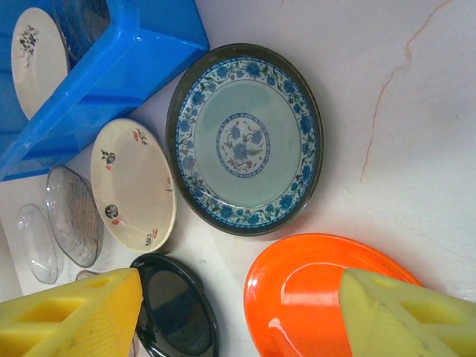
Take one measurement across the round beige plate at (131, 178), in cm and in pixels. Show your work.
True size ≈ 14.9 cm
Edges: (116, 119), (148, 251)
Size in the image = √((148 − 116)² + (251 − 119)²) = 136 px
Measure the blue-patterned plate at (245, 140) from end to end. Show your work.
True size ≈ 14.8 cm
Edges: (245, 44), (245, 234)
Size in the image = 234 − 44 = 190 px
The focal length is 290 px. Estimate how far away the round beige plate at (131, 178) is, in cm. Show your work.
Distance = focal length × true size ÷ size in the image = 290 × 14.9 ÷ 136 = 31.8 cm
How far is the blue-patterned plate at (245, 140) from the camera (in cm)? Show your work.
Distance = focal length × true size ÷ size in the image = 290 × 14.8 ÷ 190 = 22.6 cm
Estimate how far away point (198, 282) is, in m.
0.290
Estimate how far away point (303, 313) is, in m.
0.236
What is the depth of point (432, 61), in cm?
16.3
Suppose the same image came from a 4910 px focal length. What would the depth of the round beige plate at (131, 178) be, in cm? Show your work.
Distance = focal length × true size ÷ size in the image = 4910 × 14.9 ÷ 136 = 537.9 cm
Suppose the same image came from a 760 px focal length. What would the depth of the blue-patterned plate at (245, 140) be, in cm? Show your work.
Distance = focal length × true size ÷ size in the image = 760 × 14.8 ÷ 190 = 59.2 cm
